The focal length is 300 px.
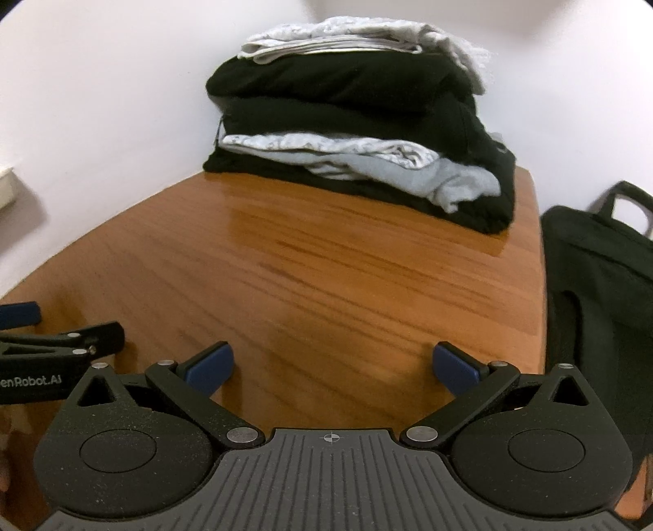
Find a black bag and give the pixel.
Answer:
(600, 285)

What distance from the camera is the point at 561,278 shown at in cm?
36.2

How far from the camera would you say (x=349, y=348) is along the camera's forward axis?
16.4cm

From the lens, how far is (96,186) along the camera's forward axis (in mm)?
268

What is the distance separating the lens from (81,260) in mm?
231

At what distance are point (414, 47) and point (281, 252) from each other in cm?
22.0

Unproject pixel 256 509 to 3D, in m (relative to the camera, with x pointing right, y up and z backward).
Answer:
(-0.012, -0.039, -0.039)

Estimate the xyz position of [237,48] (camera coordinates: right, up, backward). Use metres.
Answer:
(-0.140, 0.350, -0.359)

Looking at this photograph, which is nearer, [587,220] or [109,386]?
[109,386]

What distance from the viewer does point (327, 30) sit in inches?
9.33

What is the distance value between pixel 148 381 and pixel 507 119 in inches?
23.32

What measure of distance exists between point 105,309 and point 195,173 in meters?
0.273

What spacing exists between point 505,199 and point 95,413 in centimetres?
34.0

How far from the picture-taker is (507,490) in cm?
3.8

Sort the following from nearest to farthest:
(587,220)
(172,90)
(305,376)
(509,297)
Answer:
(305,376) < (509,297) < (172,90) < (587,220)

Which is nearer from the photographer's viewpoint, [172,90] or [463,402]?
[463,402]

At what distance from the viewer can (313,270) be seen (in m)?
0.216

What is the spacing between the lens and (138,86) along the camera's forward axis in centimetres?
26.1
